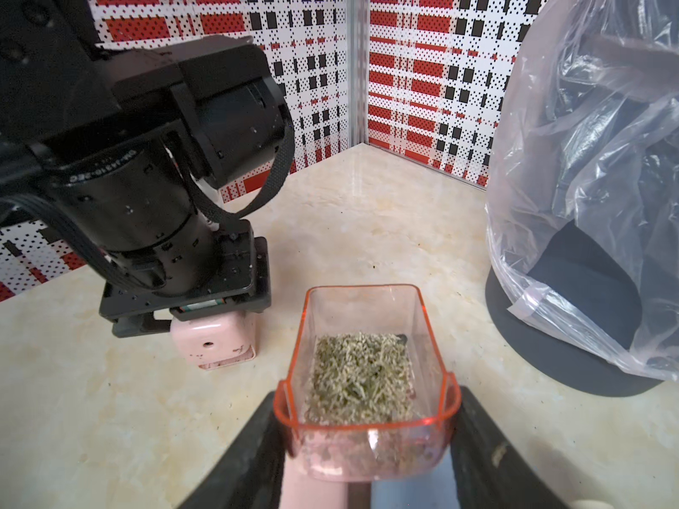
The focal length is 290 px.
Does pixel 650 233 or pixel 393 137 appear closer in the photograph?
pixel 650 233

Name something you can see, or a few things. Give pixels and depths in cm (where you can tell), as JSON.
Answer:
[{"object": "clear orange tray", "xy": [307, 335]}, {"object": "lined bin", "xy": [615, 221], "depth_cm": 15.6}, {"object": "table", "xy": [86, 419], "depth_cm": 28.3}]

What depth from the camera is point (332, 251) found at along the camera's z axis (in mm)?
432

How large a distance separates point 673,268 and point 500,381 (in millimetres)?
176

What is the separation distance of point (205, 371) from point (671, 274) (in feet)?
1.255

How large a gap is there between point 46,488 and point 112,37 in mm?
442

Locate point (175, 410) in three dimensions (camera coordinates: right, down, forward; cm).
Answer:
(-15.1, 13.6, 28.3)

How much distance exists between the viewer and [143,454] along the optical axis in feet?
0.851

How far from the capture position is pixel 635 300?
7.08 inches

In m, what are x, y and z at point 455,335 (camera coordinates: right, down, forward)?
(0.136, 0.088, 0.321)

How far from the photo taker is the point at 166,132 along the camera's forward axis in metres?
0.157

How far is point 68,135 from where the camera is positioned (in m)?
0.130

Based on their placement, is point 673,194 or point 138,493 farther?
point 138,493

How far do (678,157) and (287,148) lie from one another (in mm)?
223

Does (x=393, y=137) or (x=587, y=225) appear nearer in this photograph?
(x=587, y=225)

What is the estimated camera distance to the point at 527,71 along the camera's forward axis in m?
0.201

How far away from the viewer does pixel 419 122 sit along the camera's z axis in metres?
0.632

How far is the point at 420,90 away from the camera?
0.594m
